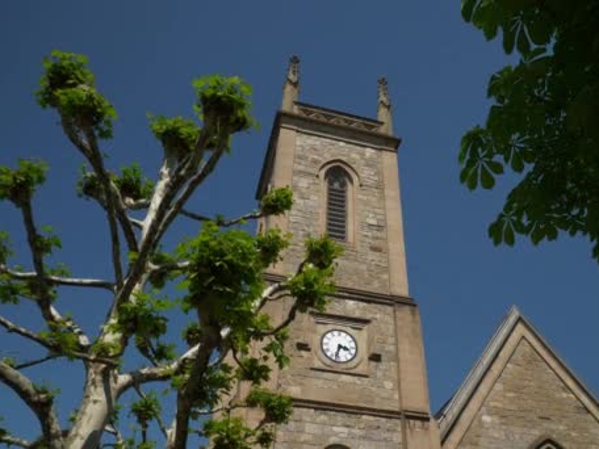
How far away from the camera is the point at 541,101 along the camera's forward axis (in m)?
4.30

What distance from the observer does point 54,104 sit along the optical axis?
356 inches

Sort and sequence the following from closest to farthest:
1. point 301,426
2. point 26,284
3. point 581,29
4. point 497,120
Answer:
point 581,29
point 497,120
point 26,284
point 301,426

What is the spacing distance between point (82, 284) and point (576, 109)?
7327mm

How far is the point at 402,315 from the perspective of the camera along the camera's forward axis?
56.2 feet

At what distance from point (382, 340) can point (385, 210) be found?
512 centimetres

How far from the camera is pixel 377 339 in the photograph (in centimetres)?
1644

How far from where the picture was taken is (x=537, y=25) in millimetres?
3850

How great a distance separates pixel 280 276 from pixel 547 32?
13.3m

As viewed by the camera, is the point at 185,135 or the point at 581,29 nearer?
the point at 581,29

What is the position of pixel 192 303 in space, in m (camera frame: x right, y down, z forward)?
(-1.14, 0.85, 6.66)

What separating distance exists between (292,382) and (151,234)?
24.3 feet

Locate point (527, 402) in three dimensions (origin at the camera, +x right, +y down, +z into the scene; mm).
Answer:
(5913, 4622, 15652)

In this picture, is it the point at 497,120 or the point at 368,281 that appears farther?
the point at 368,281

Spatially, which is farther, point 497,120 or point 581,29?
point 497,120

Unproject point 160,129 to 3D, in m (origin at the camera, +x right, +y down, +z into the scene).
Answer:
(-2.23, -1.54, 10.07)

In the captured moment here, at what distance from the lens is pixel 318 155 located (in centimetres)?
2117

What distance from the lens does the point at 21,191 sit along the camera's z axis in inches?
342

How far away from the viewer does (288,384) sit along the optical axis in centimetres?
1481

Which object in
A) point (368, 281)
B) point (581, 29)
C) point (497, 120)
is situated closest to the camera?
point (581, 29)

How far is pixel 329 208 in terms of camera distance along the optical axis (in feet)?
65.4

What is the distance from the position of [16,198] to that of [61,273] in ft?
3.92

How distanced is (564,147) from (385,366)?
40.3 ft
